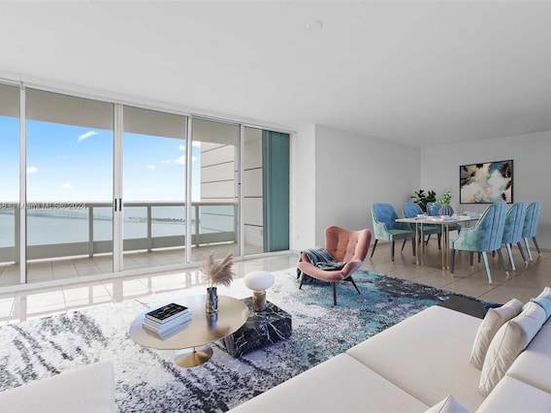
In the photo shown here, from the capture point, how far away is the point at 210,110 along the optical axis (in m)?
4.82

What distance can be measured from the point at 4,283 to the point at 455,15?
567 centimetres

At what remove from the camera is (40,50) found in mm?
2879

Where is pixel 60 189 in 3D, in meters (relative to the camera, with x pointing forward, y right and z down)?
(3.95, -3.01, -0.24)

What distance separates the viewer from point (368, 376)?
1182 mm

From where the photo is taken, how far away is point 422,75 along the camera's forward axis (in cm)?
346

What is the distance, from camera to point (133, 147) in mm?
4496

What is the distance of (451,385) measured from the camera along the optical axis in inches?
45.6

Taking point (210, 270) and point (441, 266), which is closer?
point (210, 270)

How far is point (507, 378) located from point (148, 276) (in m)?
4.18

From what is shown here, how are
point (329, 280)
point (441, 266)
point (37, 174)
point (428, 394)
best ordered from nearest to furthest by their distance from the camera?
point (428, 394), point (329, 280), point (37, 174), point (441, 266)

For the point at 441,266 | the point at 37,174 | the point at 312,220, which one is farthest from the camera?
the point at 312,220

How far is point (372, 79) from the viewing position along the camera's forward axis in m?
3.60

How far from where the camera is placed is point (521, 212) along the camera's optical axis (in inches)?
182

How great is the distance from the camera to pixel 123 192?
4.30 meters

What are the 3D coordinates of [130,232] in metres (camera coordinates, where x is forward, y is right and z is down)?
(4.82, -2.47, 0.44)

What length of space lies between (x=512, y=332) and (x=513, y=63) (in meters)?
3.40

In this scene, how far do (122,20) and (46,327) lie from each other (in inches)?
108

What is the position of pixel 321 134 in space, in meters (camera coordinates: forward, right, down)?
(5.84, 0.94, -1.48)

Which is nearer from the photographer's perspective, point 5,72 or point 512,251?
point 5,72

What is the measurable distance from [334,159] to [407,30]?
3563 mm

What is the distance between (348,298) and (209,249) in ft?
10.6

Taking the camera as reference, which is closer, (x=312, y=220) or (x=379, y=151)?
(x=312, y=220)
